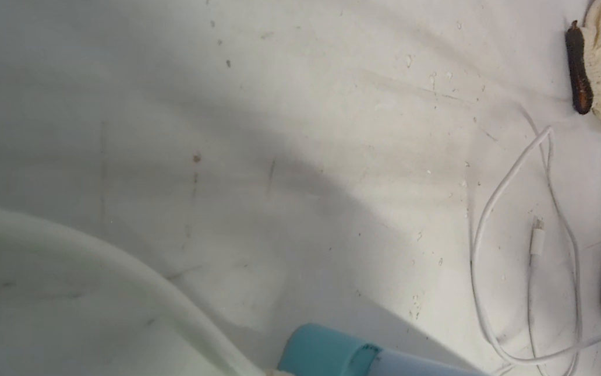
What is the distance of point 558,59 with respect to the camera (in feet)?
0.972

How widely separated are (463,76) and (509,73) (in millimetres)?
59

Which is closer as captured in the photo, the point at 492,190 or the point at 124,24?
the point at 124,24

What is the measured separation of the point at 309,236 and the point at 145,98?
0.065 metres

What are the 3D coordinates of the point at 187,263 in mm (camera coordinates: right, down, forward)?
(-31, 21, 124)

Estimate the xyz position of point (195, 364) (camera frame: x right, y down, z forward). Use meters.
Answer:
(-0.030, 0.049, 0.123)

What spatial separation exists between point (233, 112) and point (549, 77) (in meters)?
0.270

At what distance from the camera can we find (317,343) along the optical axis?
13.0 cm

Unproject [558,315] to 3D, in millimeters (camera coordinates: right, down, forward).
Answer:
(208, 97, 274)

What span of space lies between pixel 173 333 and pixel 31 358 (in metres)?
0.030

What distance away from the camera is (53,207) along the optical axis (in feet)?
0.359

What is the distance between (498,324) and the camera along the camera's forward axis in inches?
8.66

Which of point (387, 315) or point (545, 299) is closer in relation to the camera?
point (387, 315)

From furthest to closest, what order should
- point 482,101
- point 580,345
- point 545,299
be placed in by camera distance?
point 580,345
point 545,299
point 482,101

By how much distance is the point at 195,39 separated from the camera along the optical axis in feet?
0.432

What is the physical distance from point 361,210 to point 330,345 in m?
0.057

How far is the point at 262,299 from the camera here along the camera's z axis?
5.35 inches

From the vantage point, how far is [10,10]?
4.30 inches

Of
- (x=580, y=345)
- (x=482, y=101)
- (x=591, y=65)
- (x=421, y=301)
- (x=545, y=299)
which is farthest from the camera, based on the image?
(x=591, y=65)

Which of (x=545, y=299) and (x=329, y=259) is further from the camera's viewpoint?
(x=545, y=299)

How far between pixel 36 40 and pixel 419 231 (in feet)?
0.481

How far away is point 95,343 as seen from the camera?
0.363 ft

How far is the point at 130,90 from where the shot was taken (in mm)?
121
